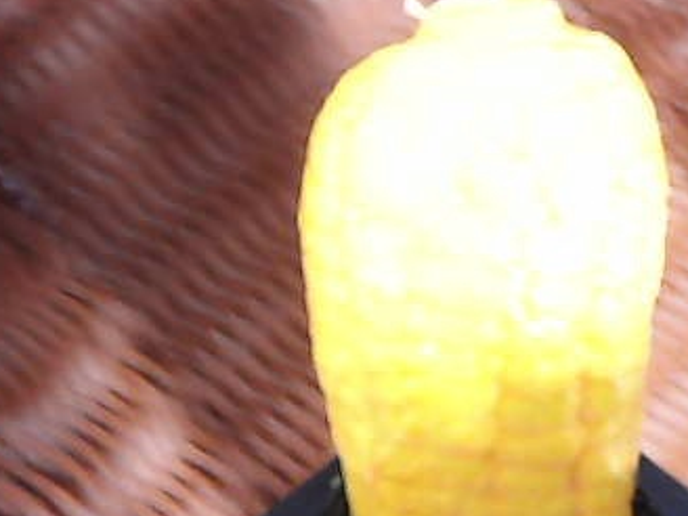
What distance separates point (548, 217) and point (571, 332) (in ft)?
0.048

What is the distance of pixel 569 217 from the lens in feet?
0.361

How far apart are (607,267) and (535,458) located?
0.026 metres

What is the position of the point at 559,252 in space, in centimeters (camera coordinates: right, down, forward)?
(2.5, -0.1, 11.0)

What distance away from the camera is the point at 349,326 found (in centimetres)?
12.1

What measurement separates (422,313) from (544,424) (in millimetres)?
21

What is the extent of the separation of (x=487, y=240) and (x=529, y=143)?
12 millimetres

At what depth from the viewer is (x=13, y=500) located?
0.739 feet

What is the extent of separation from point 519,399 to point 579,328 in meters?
0.012

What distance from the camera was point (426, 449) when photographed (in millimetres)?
121

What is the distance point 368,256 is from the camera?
4.57 inches

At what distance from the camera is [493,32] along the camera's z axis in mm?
121

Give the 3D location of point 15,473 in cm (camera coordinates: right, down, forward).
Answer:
(-7.3, 4.9, 22.8)

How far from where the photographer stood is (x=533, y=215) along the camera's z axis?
0.361 feet

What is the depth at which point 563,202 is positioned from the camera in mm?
110

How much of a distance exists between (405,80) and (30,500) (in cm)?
15.4

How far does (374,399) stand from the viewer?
0.403 ft

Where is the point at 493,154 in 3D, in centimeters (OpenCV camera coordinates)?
(1.8, -1.2, 11.1)
